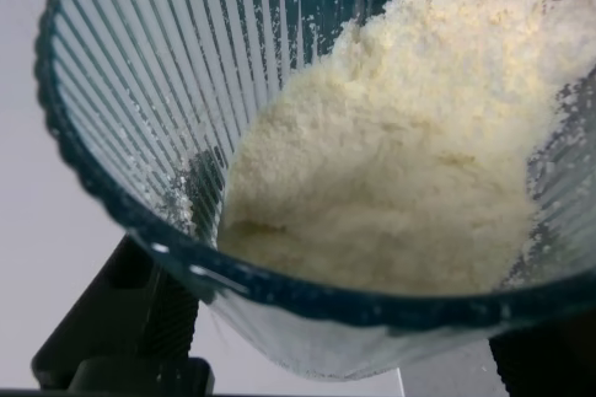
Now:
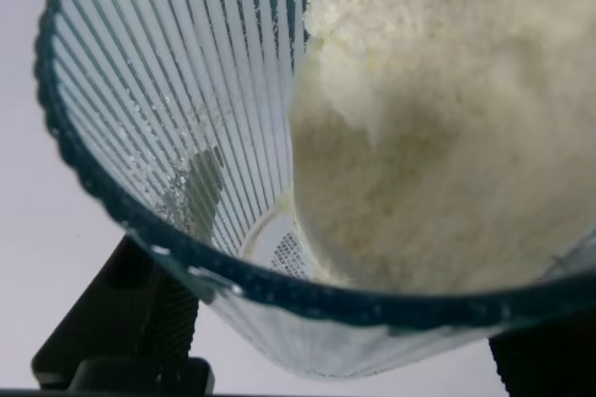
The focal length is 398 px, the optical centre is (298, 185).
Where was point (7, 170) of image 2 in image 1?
out of view
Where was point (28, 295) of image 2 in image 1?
out of view
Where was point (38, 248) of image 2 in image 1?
out of view
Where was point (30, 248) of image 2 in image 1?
out of view
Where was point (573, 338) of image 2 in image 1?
on the gripper
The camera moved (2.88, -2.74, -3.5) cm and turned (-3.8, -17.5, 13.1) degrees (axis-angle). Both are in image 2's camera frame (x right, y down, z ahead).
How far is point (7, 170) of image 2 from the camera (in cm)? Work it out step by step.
Same point in image 1: out of view, so can't triangulate
Estimated depth ≈ 30.4 cm
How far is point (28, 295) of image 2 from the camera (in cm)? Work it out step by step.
Same point in image 1: out of view, so can't triangulate
Estimated depth ≈ 32.1 cm
